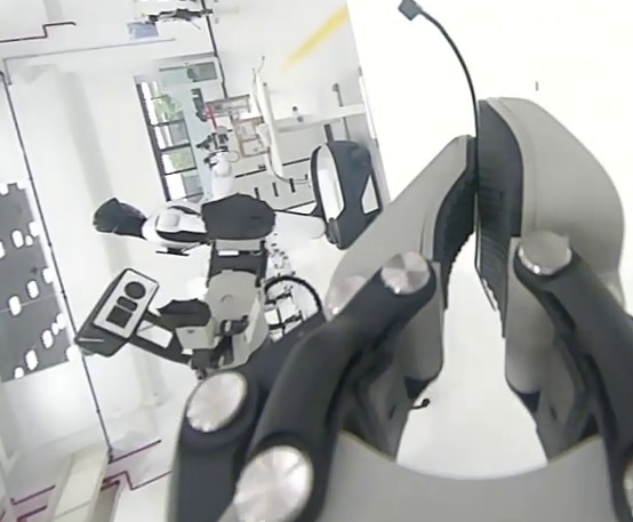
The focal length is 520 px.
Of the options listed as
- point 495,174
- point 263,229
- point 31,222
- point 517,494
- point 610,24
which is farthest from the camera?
point 31,222

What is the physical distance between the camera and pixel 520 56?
1.204 ft

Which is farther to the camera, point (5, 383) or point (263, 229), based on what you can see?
point (5, 383)

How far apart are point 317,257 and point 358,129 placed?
1.994 m

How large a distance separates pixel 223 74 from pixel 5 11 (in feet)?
7.785

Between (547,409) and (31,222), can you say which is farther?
(31,222)

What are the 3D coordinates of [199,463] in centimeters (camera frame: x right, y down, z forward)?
(-1.3, 2.4, 8.2)

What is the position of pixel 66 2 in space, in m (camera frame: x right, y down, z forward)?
(-2.816, -3.046, 6.461)

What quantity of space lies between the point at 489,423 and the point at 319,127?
200.1cm

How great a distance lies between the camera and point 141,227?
3257 millimetres

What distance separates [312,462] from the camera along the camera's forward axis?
7.1 centimetres

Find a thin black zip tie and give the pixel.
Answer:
[410,9]

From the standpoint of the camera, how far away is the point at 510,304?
9.1 cm

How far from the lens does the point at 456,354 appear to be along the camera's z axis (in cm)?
285.0

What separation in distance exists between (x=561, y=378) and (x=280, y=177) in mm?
3080

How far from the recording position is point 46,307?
744.1 centimetres

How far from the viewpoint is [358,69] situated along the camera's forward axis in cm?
298.7

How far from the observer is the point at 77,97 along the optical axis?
22.428 ft
